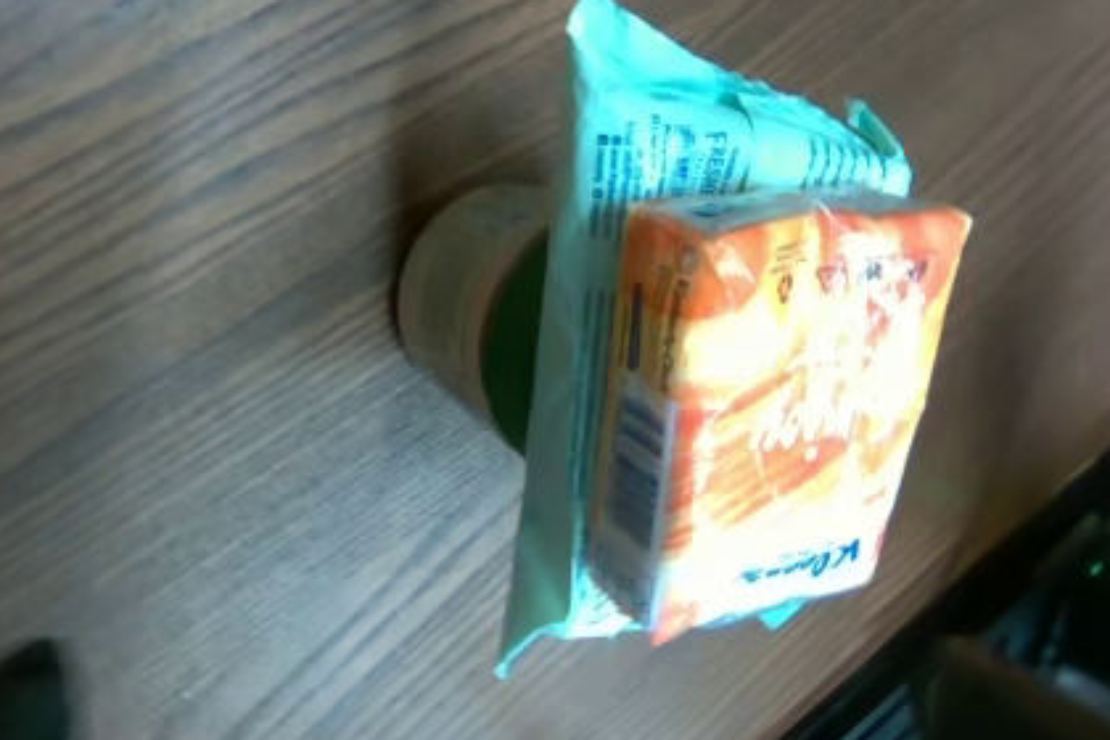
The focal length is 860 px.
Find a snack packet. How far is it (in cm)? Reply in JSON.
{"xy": [783, 286], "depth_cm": 13.0}
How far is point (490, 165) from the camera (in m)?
0.247
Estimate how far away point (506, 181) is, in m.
0.250
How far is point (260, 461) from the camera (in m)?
0.245
